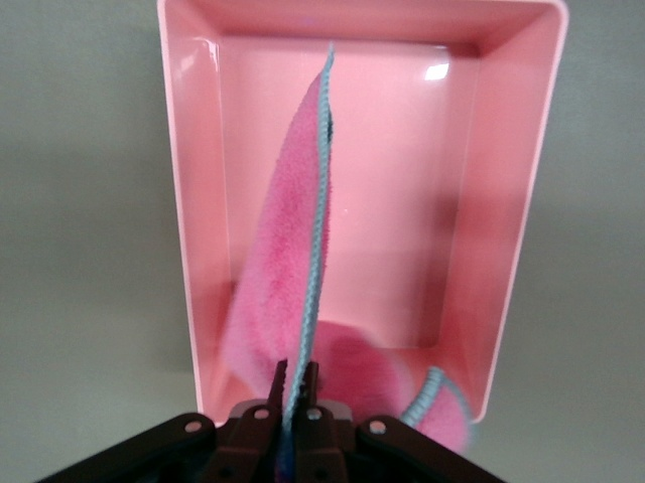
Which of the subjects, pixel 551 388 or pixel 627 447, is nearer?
pixel 551 388

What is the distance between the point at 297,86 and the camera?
12.98 inches

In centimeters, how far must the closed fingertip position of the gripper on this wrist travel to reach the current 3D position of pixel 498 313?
20.6

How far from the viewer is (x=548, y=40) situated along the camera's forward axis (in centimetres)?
24.3

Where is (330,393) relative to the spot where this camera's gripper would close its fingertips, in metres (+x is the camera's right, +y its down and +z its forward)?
(0.013, 0.011, 0.018)

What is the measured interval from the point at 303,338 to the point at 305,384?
0.017 m

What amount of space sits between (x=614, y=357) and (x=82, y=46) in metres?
0.609

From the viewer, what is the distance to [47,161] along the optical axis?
1.130 feet

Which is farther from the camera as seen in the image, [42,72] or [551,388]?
[551,388]

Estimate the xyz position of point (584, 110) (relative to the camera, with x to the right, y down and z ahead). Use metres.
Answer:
(0.230, -0.118, 0.343)

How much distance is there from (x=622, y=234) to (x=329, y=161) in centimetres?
38.2

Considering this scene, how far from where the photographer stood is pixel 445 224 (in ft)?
1.231

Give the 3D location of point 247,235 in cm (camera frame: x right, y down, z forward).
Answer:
(-7.4, -0.7, 37.1)

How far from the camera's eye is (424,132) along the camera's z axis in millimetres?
346

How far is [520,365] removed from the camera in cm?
43.3

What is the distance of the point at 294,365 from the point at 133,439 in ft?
0.190

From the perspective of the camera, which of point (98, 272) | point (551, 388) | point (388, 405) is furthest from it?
point (551, 388)

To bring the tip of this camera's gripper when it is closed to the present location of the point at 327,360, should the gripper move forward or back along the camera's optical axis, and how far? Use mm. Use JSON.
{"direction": "forward", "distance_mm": 34}

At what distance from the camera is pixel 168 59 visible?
23.1cm

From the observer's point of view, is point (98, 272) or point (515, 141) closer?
point (515, 141)

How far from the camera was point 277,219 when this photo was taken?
15.9 centimetres

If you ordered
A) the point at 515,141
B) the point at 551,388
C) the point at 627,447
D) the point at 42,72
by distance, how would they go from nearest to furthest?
the point at 515,141
the point at 42,72
the point at 551,388
the point at 627,447

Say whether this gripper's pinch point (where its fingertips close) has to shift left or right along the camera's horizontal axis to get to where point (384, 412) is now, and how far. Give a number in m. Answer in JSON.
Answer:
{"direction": "right", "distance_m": 0.038}

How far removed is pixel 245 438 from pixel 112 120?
324 millimetres

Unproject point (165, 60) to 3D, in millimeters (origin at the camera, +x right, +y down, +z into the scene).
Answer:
(-95, -109, 231)

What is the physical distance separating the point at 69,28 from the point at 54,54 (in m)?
0.025

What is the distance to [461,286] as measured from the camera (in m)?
0.368
